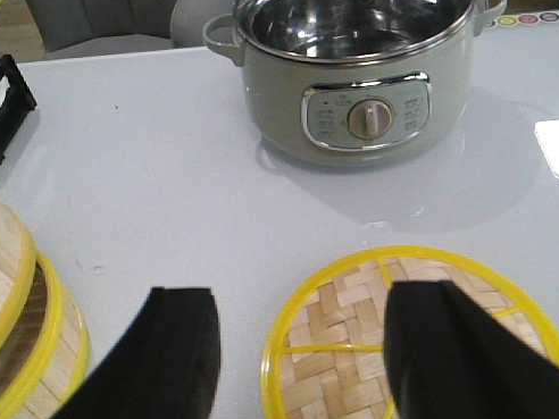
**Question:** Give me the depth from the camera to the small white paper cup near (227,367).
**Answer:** This image doesn't seem to have a small white paper cup in it.

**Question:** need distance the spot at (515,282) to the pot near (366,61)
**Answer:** Best guess: 8.8 inches.

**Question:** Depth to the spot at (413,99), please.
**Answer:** It's roughly 19.7 inches from the lens.

